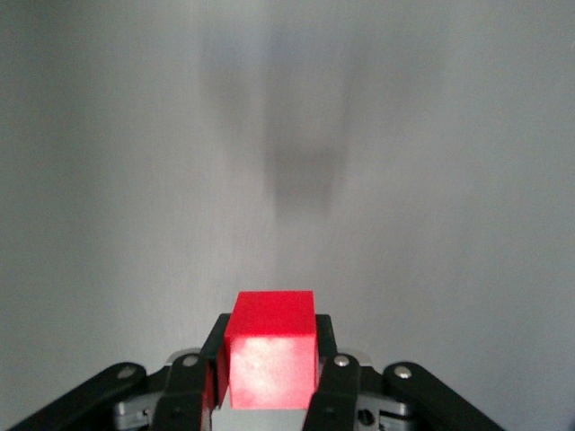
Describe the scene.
Two black gripper fingers with silver screws reach in from the bottom of the view and hold a bright red block between them. Behind them is a smooth grey surface with soft, blurry dark patches that look like shadows or reflections.
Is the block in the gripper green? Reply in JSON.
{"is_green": false, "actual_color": "red"}
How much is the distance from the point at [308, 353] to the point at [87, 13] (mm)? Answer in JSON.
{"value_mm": 217}
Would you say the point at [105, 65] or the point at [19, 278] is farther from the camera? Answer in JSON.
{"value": "point at [19, 278]"}
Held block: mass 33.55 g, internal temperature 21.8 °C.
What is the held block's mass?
33.55 g
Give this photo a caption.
A black robotic gripper holds a red cube in front of a plain grey surface.
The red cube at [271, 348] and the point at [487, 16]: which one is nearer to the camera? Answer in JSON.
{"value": "red cube at [271, 348]"}
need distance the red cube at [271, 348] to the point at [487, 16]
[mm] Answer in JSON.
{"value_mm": 228}
